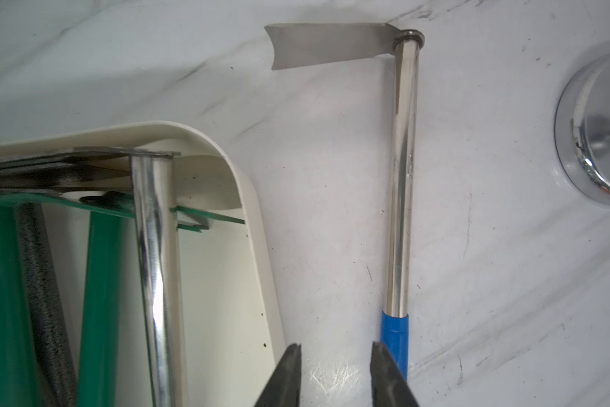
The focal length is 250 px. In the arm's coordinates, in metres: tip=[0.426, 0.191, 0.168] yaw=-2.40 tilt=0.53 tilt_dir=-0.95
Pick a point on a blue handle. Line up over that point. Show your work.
Blue handle: at (394, 326)
Going straight down, the gripper lands at: (329, 281)
Gap right in the picture ≈ 0.059 m
Gap up in the picture ≈ -0.034 m
Picture right, in the arm's axes = (cos(yaw), sin(yaw)) = (cos(-2.40), sin(-2.40)) = (-0.737, -0.675)
Picture up, in the arm's axes = (-sin(yaw), cos(yaw)) = (0.675, -0.737)
Move = gap right × picture right + gap up × picture up = 0.059 × (-0.737, -0.675) + (-0.034) × (0.675, -0.737) = (-0.066, -0.015) m
Target = tip + move = (0.426, 0.191) + (-0.066, -0.015) = (0.360, 0.176) m
Length of the move = √((-0.066)² + (-0.015)²) = 0.068 m
Lined up before the move (within 0.02 m)? 0.068 ≥ 0.02, so no
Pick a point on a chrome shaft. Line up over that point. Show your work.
Chrome shaft: at (152, 169)
Going straight down, the gripper lands at: (329, 281)
Gap right in the picture ≈ -0.110 m
Gap up in the picture ≈ 0.079 m
Picture right, in the arm's axes = (cos(yaw), sin(yaw)) = (cos(-2.40), sin(-2.40)) = (-0.737, -0.675)
Picture up, in the arm's axes = (-sin(yaw), cos(yaw)) = (0.675, -0.737)
Move = gap right × picture right + gap up × picture up = -0.110 × (-0.737, -0.675) + 0.079 × (0.675, -0.737) = (0.134, 0.016) m
Target = tip + move = (0.426, 0.191) + (0.134, 0.016) = (0.560, 0.207) m
Length of the move = √(0.134² + 0.016²) = 0.135 m
Lined up before the move (within 0.02 m)? 0.135 ≥ 0.02, so no
